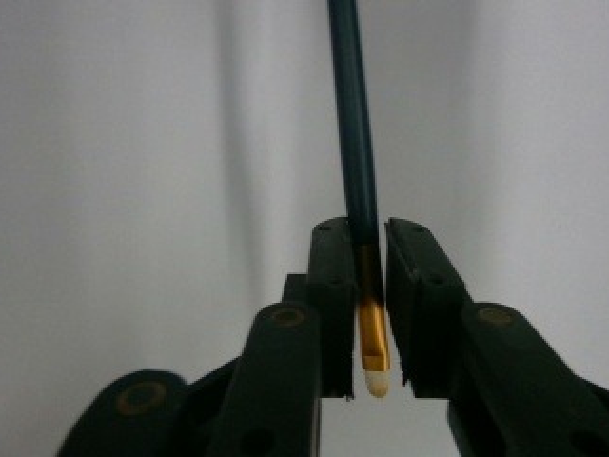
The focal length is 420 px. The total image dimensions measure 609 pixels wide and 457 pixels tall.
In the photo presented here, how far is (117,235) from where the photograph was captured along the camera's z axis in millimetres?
148

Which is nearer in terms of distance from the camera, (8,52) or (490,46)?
(8,52)

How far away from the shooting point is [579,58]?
6.60 inches

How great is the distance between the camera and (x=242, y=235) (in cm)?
15.6

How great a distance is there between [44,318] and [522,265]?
191 millimetres

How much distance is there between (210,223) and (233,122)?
0.037 meters

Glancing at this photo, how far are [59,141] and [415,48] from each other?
0.130 m

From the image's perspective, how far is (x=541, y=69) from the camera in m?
0.165

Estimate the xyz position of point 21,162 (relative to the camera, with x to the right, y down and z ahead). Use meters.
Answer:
(-0.091, -0.021, 0.139)

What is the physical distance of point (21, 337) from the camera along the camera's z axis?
0.148 m

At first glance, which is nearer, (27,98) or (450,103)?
(27,98)

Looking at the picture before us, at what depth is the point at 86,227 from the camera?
0.479ft

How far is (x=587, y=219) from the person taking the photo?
7.15 inches

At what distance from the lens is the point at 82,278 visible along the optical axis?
14.8 cm

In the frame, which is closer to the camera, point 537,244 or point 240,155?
point 240,155

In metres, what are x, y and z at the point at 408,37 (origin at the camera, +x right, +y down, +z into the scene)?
(0.039, -0.072, 0.154)

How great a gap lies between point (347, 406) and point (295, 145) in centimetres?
11.1
